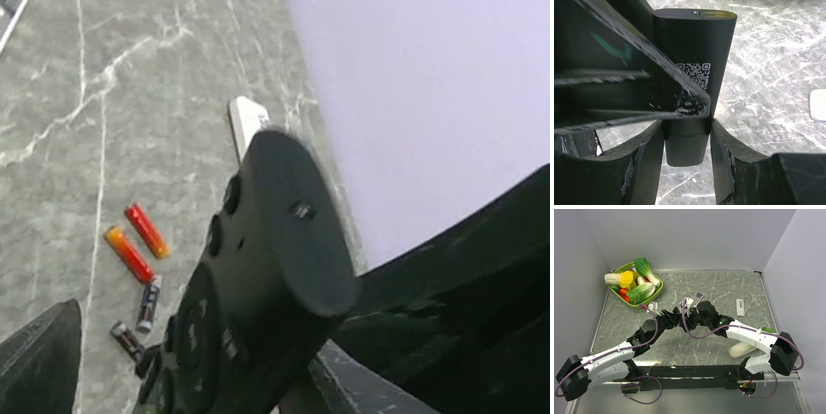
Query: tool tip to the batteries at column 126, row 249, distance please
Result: Close to 281 mm.
